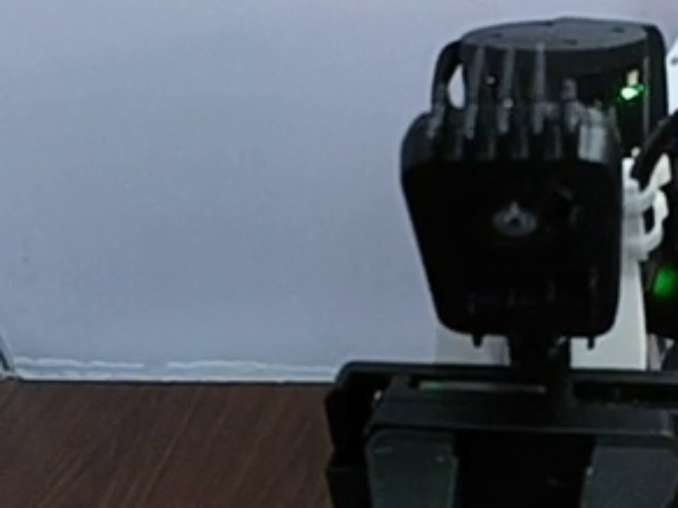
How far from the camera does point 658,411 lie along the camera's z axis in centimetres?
15.9

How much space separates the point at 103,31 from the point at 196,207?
185mm

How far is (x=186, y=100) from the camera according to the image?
2.210 feet

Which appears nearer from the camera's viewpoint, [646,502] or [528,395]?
[646,502]

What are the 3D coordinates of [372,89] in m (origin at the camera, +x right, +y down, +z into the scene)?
(0.027, -0.134, 0.627)

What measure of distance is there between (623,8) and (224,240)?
0.409 metres

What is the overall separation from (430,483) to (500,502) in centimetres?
2.4

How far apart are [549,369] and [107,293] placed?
0.687m

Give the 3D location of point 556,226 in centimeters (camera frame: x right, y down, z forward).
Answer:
(3.5, -0.5, 12.4)

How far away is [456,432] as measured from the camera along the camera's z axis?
6.51 inches

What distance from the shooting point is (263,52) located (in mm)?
636

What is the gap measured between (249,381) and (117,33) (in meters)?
0.341

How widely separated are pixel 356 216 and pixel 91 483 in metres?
0.327

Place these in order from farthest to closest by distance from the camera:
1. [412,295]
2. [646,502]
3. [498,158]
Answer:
1. [412,295]
2. [646,502]
3. [498,158]

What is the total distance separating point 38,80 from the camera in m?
0.703

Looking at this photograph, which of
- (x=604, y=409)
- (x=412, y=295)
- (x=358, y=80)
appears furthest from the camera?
(x=412, y=295)

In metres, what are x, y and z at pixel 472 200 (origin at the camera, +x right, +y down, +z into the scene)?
(0.021, -0.009, 0.123)

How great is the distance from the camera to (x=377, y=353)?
74.2 cm

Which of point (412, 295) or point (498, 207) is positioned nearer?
point (498, 207)

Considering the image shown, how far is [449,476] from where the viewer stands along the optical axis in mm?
155

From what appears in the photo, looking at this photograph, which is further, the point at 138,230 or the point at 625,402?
the point at 138,230

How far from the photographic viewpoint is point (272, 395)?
2.277ft

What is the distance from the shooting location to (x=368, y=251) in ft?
2.280
